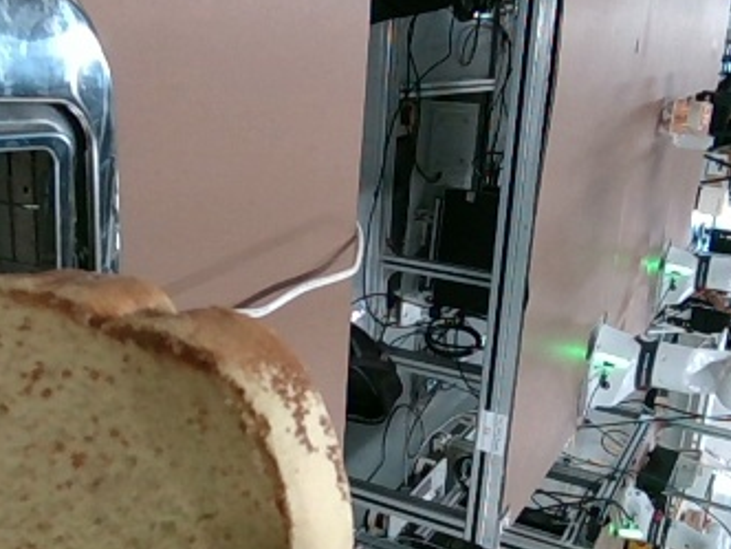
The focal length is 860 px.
Please determine how far apart the bread @ [25, 490] and pixel [538, 221] are. Use metres. Answer in a sentence. Answer: The segment joining the bread @ [25, 490] and pixel [538, 221] has a length of 1.31 m.
How far back is the bread @ [25, 490] relative to pixel [274, 411], as seen by the camera in metres? Answer in a sentence. Answer: Measured from the camera, the bread @ [25, 490] sits behind pixel [274, 411] by 0.02 m.
Where along the depth axis is pixel [628, 62], counting from the camera in metres? Answer in a sentence. Answer: The estimated depth of pixel [628, 62] from the camera is 1.83 m.
Order pixel [527, 87] and pixel [602, 270] by distance to the camera: which is closest? Answer in a sentence. Answer: Weighing pixel [527, 87] against pixel [602, 270] for camera distance, the nearer is pixel [527, 87].
Find the distance between pixel [542, 296] and pixel [527, 87]. Use metres. Answer in a sentence. Answer: The distance separating pixel [542, 296] and pixel [527, 87] is roughly 0.38 m.
Estimate the distance from the camera to pixel [7, 208]. Use metres. Answer in a sentence. Answer: The camera depth at pixel [7, 208] is 0.27 m.
Range to pixel [542, 296] in metres? Answer in a sentence. Answer: The depth of pixel [542, 296] is 1.52 m.
Depth reading at pixel [538, 221] in metres? Answer in a sentence. Answer: The distance between the lens and pixel [538, 221] is 1.42 m.
